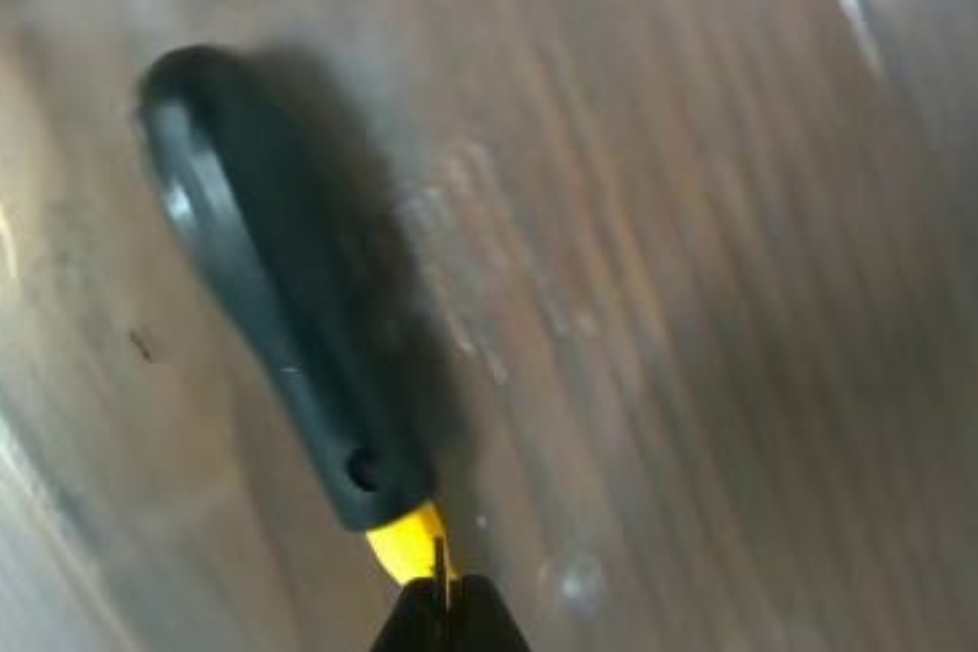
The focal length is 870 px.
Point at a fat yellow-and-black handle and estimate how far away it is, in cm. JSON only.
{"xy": [241, 172], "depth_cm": 12.8}
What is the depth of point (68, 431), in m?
0.152
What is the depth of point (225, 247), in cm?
13.0
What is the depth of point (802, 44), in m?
0.141
